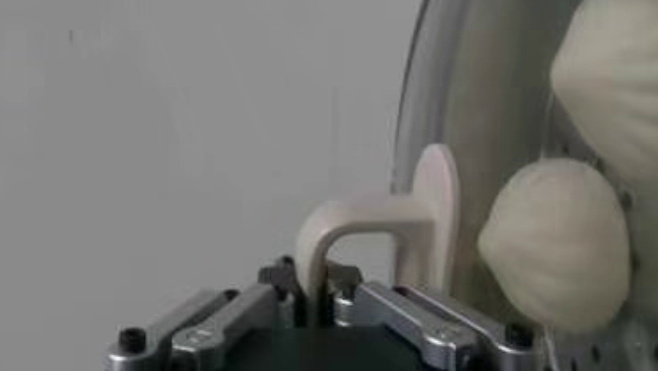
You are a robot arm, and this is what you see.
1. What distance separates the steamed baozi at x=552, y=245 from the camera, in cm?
24.1
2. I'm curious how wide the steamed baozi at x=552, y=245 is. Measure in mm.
60
